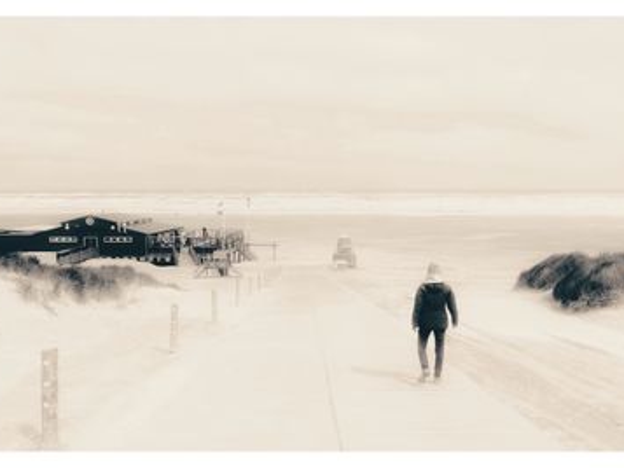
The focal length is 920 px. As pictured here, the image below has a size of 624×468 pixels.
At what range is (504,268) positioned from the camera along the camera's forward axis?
49567mm

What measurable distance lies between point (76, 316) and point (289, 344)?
7.94 metres

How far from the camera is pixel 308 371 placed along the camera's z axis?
52.1 feet

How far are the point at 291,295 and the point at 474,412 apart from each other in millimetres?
25100

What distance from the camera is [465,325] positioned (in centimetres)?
2518

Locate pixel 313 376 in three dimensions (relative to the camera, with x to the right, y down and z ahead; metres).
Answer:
(0.03, 2.37, 15.30)

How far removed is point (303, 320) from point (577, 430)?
48.6 ft

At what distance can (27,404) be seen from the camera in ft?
48.0

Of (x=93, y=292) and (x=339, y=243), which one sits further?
(x=339, y=243)

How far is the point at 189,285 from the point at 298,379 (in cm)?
2688

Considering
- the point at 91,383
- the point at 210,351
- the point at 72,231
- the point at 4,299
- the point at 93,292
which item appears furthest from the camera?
the point at 72,231

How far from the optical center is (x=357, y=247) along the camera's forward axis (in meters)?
70.5

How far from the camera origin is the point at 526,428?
1149 centimetres

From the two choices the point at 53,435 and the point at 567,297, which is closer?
the point at 53,435

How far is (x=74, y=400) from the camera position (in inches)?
575

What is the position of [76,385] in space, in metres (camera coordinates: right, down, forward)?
(-4.04, 2.59, 16.00)

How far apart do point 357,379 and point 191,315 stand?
47.7 feet

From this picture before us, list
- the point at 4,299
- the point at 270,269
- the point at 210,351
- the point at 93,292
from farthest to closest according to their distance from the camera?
the point at 270,269
the point at 93,292
the point at 4,299
the point at 210,351

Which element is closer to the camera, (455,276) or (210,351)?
(210,351)

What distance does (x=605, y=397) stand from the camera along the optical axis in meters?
14.2

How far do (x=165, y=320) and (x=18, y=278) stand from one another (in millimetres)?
4223

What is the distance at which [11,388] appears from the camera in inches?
631

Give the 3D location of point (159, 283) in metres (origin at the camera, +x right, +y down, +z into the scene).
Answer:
(-6.22, 2.04, 38.08)
